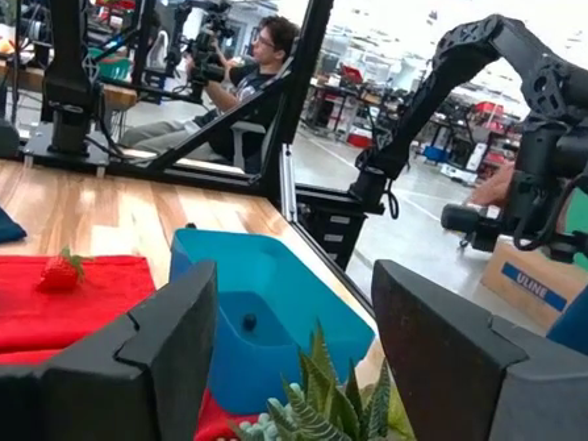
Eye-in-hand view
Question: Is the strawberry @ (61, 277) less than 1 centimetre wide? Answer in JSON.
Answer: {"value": false}

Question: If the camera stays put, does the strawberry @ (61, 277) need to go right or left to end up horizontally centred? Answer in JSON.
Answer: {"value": "right"}

